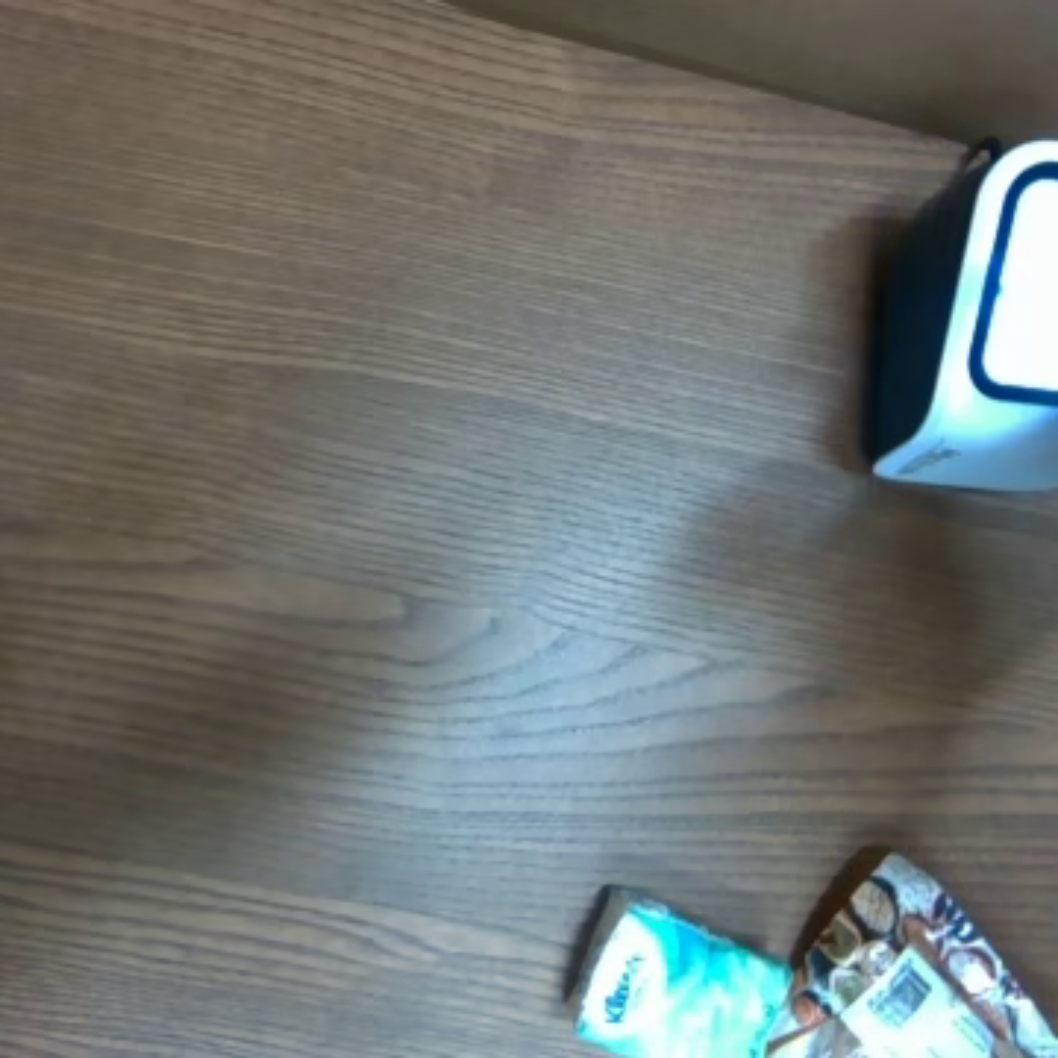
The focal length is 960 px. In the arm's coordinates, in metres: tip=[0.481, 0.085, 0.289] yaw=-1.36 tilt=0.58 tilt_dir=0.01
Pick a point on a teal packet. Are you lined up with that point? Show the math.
Teal packet: at (680, 997)
Going straight down, the gripper lands at: (373, 692)
Error right in the image ≈ 0.117 m
Error up in the image ≈ -0.113 m
Image right, in the arm's axes = (cos(yaw), sin(yaw)) = (cos(-1.36), sin(-1.36)) = (0.209, -0.978)
Image up, in the arm's axes = (-sin(yaw), cos(yaw)) = (0.978, 0.209)
Move = error right * image right + error up * image up = 0.117 * (0.209, -0.978) + (-0.113) * (0.978, 0.209) = (-0.086, -0.138) m
Goal = tip + move = (0.481, 0.085) + (-0.086, -0.138) = (0.395, -0.053) m
Length of the move = sqrt((-0.086)^2 + (-0.138)^2) = 0.163 m
Lined up (within 0.02 m)? 0.163 >= 0.02, so no
